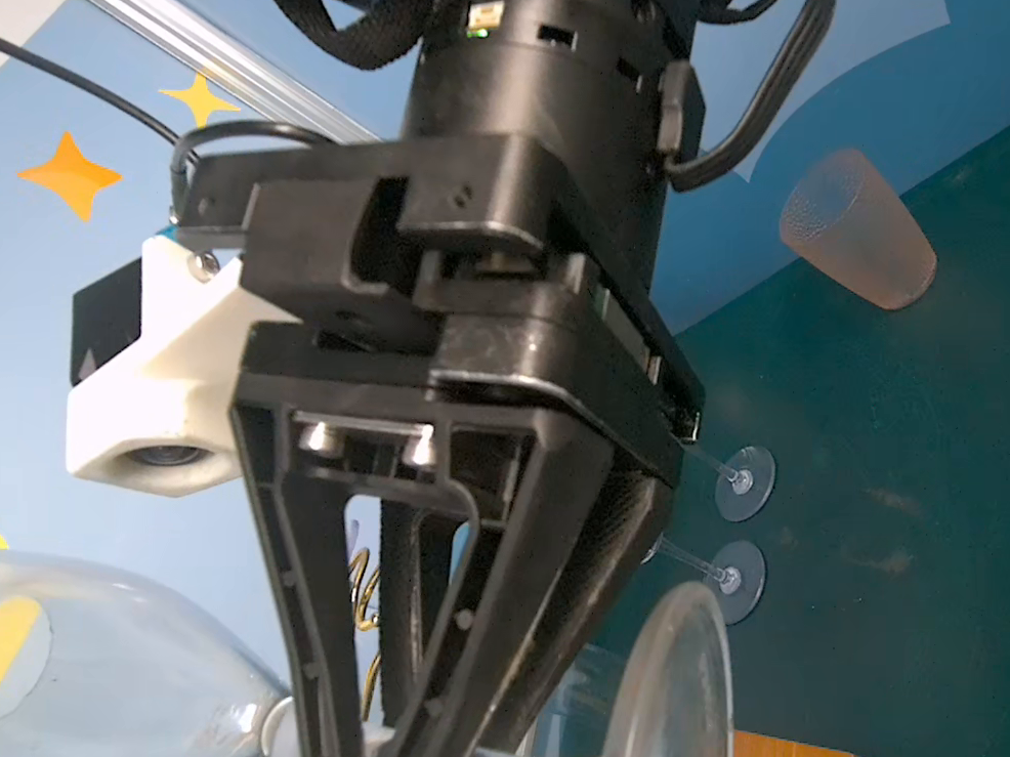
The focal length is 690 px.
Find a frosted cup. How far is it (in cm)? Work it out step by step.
Position in the image: (849, 226)
Edges: (802, 176), (920, 295)
Apparent span = sqrt((920 - 802)**2 + (295 - 176)**2) = 168 px
Physical span ~ 12.9 cm
Depth = focal length * physical span / apparent span = 690 * 12.9 / 168 = 53.0 cm
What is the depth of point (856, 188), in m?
0.499
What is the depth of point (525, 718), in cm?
12.7
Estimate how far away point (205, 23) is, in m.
0.638
